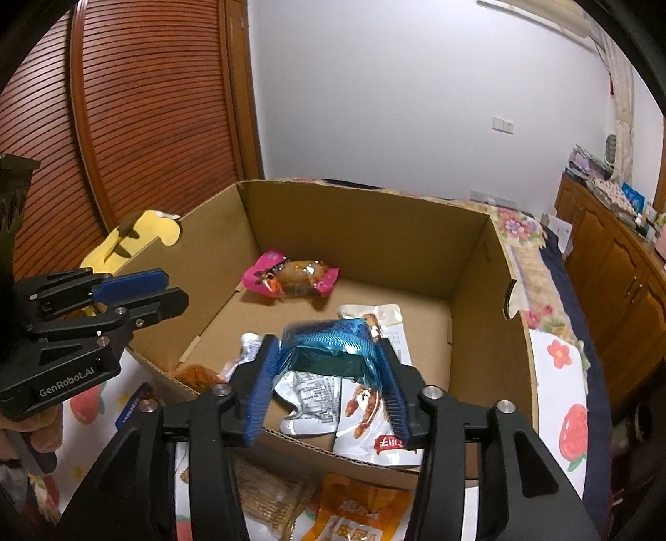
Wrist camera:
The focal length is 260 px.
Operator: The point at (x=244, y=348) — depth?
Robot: 9.2 inches.
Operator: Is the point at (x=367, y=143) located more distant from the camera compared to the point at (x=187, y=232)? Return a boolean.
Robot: True
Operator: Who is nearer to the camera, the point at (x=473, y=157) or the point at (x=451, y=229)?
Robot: The point at (x=451, y=229).
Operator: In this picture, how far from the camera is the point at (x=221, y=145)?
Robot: 37.6 inches.
